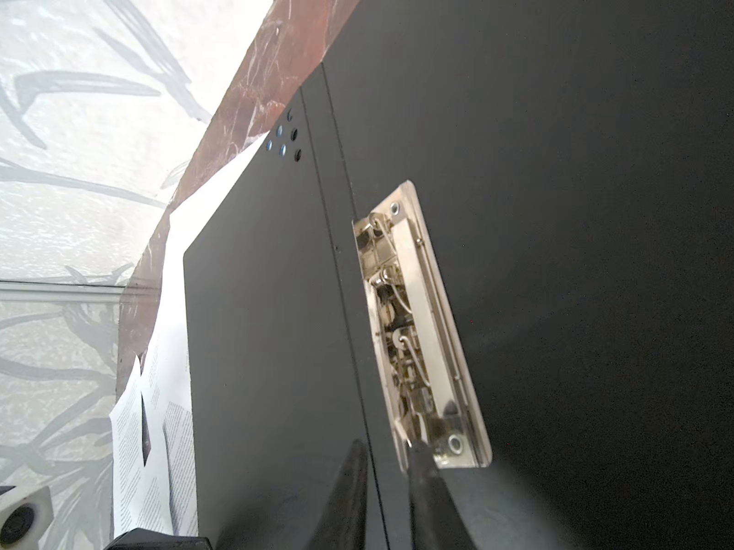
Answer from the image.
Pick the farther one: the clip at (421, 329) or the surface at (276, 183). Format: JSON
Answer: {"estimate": "surface at (276, 183)"}
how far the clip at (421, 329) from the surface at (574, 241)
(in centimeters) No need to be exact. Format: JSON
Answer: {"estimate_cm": 6}
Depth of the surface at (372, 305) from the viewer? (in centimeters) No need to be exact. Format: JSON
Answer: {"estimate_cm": 13}
